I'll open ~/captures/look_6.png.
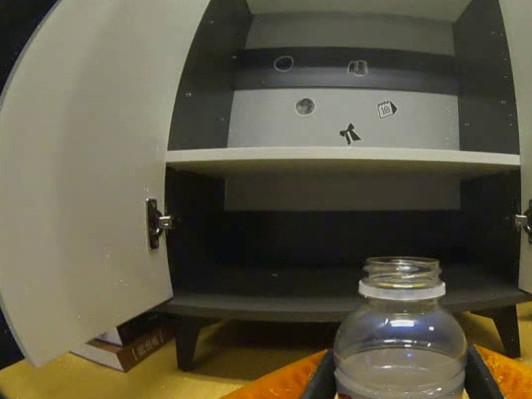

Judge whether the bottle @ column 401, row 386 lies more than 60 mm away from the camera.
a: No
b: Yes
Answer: b
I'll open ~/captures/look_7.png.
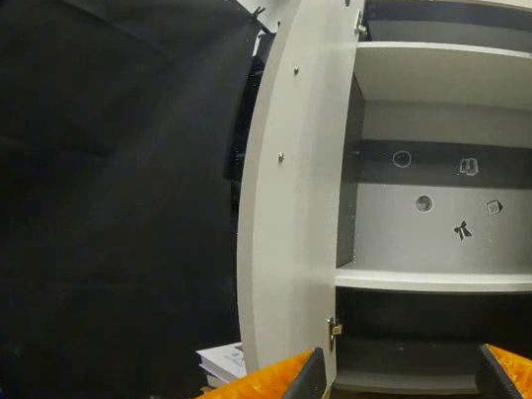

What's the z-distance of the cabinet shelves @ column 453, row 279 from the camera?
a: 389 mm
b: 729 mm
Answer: a
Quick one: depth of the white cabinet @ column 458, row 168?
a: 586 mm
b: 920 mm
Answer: a
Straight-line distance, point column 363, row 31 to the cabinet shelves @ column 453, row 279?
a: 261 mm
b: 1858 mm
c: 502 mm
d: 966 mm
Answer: c
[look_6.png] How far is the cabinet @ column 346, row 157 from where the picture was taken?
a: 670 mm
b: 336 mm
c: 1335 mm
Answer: b
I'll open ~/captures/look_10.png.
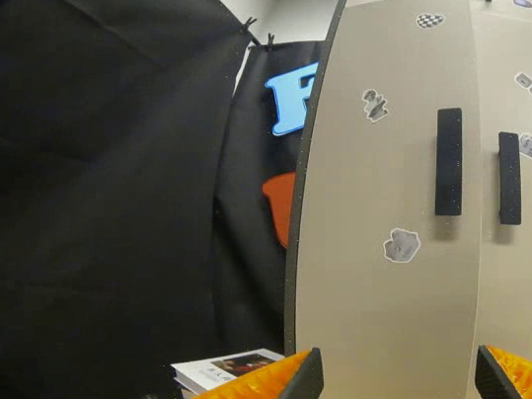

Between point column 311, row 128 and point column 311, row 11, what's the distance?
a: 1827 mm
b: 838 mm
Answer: a
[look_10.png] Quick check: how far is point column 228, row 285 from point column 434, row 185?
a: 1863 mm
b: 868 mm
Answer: b
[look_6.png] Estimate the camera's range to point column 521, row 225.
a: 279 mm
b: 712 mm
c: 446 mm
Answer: a
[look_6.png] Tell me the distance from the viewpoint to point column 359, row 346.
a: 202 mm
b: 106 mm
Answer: b
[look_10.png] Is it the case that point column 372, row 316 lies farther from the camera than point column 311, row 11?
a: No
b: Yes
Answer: a
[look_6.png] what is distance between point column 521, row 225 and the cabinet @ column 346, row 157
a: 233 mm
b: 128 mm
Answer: a
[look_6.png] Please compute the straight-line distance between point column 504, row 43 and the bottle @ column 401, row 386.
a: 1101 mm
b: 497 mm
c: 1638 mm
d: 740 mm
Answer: b
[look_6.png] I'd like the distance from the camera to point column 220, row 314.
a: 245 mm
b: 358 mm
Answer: b
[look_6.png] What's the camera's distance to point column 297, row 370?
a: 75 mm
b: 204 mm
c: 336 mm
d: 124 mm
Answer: d
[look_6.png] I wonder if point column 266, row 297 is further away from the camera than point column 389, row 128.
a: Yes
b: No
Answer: b
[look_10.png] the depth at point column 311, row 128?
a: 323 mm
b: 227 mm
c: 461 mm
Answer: c
